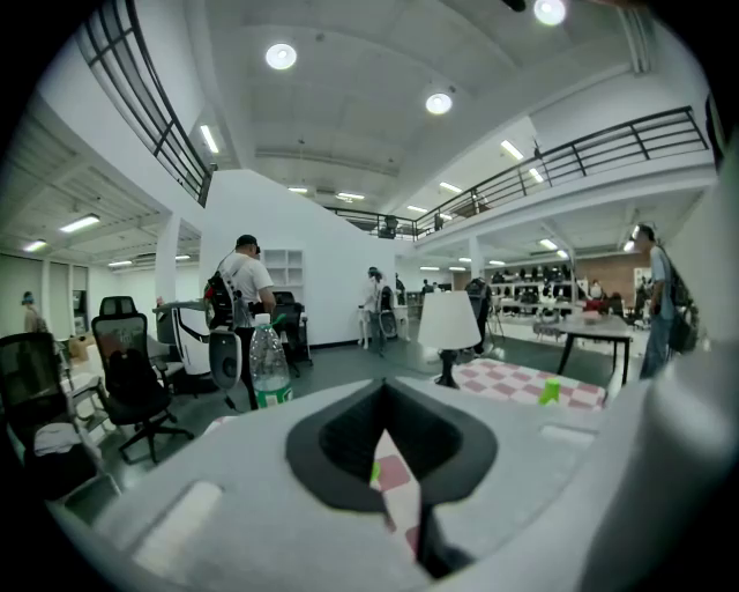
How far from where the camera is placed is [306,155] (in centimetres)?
437.6

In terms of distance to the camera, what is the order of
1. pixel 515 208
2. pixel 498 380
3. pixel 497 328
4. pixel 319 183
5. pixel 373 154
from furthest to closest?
pixel 319 183, pixel 373 154, pixel 497 328, pixel 515 208, pixel 498 380

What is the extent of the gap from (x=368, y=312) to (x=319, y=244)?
1.481 meters

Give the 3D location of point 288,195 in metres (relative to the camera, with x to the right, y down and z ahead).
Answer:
(-1.591, -1.743, 2.635)

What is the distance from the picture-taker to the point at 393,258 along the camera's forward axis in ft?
12.158

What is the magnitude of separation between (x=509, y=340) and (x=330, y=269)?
3649 millimetres

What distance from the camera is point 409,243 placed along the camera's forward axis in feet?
17.563

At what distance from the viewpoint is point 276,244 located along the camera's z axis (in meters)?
2.577

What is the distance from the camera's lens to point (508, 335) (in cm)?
319.0

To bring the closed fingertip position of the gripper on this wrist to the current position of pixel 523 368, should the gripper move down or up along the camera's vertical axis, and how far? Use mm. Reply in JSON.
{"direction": "down", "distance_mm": 268}

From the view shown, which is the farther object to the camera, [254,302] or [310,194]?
[310,194]

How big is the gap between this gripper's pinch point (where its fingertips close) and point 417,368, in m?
2.309

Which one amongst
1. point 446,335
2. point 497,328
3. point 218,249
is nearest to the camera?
point 446,335

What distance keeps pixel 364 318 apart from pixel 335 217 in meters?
1.944

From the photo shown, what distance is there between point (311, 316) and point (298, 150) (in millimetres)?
5212

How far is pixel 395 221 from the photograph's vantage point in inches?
204.94

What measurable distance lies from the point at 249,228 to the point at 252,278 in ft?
6.536

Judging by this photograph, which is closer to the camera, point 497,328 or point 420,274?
point 497,328

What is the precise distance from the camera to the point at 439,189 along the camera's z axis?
5922 millimetres

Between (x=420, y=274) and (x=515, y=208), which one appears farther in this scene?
(x=420, y=274)

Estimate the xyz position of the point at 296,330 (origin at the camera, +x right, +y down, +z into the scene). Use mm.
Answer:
(-998, 435, 1981)

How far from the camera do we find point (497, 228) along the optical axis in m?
2.950

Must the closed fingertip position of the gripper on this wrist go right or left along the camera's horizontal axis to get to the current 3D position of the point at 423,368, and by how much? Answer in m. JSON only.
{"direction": "right", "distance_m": 0.581}

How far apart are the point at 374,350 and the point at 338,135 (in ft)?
18.662

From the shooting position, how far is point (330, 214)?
3018mm

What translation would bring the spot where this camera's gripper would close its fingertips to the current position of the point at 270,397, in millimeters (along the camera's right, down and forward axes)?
(-236, 165, 194)

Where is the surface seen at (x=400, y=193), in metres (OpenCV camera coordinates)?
(0.816, -3.764, 5.938)
